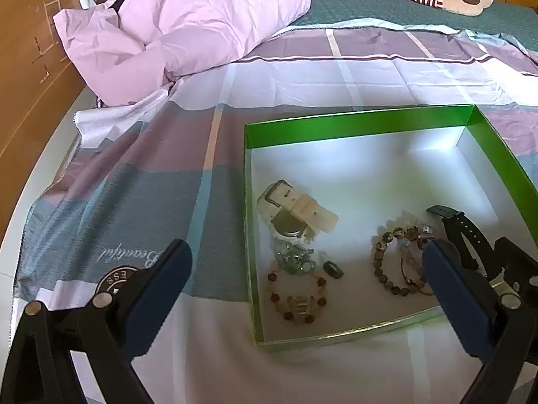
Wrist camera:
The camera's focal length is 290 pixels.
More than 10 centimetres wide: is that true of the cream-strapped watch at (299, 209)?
no

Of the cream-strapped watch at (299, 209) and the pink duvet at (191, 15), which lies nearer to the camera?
the cream-strapped watch

